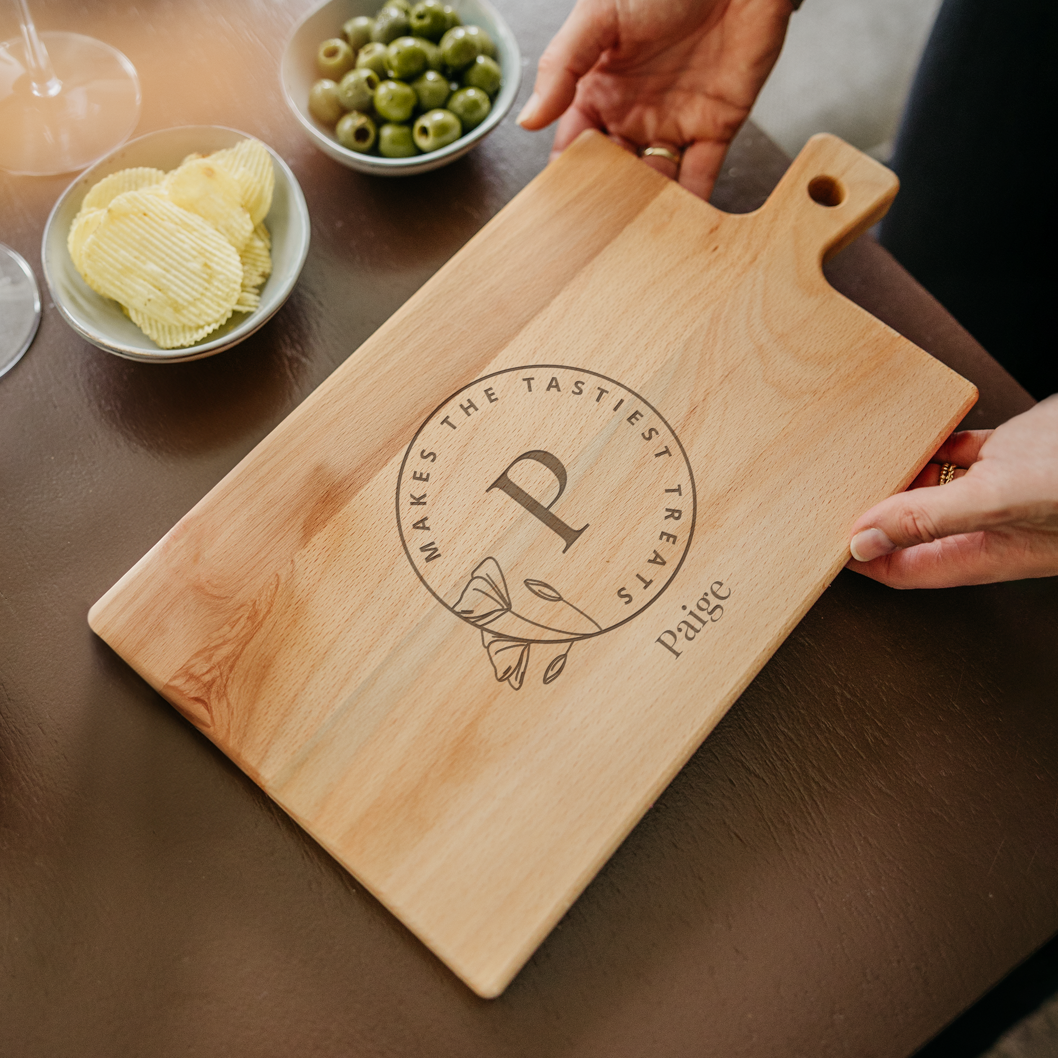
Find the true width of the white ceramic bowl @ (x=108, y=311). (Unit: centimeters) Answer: Around 12.0 centimeters across.
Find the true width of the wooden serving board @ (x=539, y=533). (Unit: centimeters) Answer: Around 21.7 centimeters across.
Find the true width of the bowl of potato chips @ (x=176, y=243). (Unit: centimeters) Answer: Around 11.9 centimeters across.
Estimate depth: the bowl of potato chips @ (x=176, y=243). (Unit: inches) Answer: It's 21.0 inches away.
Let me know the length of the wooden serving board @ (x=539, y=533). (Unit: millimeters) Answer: Around 372 millimeters long.
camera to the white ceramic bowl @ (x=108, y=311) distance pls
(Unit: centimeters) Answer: 54.9 centimeters or so.
